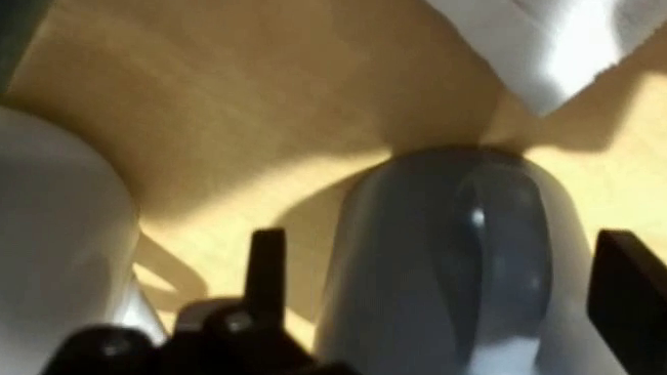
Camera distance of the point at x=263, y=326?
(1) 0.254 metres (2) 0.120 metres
2
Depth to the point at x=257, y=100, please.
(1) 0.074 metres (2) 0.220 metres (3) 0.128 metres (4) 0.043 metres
2
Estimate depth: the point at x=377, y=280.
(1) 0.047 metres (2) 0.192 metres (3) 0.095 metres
2
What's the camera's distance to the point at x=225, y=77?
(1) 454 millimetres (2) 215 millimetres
2
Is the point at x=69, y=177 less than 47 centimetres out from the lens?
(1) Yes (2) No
1
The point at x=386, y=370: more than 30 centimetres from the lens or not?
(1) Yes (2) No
2
